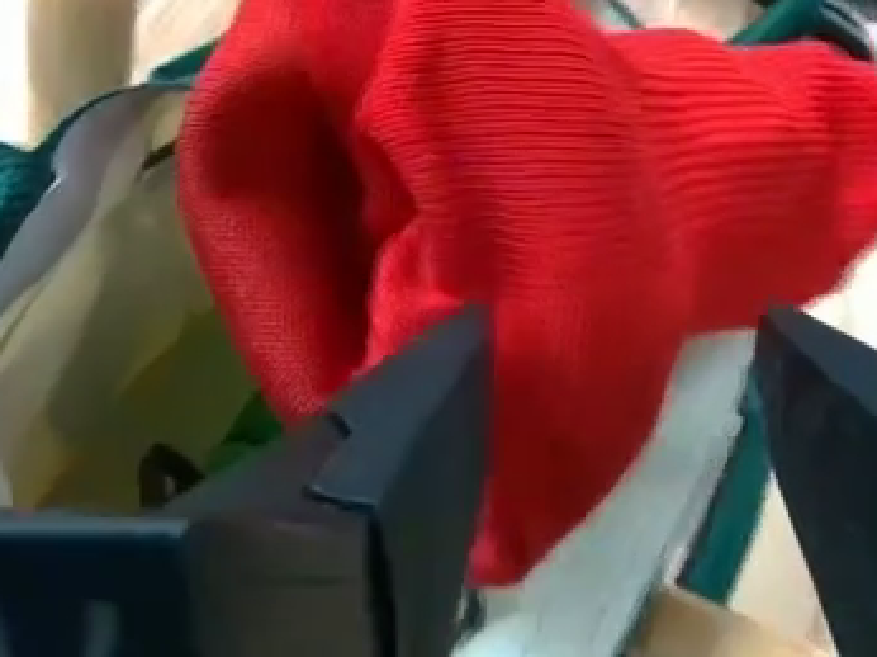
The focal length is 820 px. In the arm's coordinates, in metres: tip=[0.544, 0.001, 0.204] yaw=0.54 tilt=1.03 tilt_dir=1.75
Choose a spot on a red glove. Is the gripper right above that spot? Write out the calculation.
Red glove: pixel (495, 229)
Going straight down, the gripper lands at: (623, 354)
Offset right in the image ≈ -0.021 m
Offset up in the image ≈ 0.012 m
Image right, in the arm's axes = (cos(yaw), sin(yaw)) = (cos(0.54), sin(0.54)) = (0.858, 0.514)
Image up, in the arm's axes = (-sin(yaw), cos(yaw)) = (-0.514, 0.858)
Move = offset right × image right + offset up × image up = -0.021 × (0.858, 0.514) + 0.012 × (-0.514, 0.858) = (-0.024, 0.000) m
New position = tip + move = (0.544, 0.001) + (-0.024, 0.000) = (0.520, 0.001) m
Length of the move = √((-0.024)² + 0.000²) = 0.024 m
Lined up (within 0.02 m)? 0.024 ≥ 0.02, so no
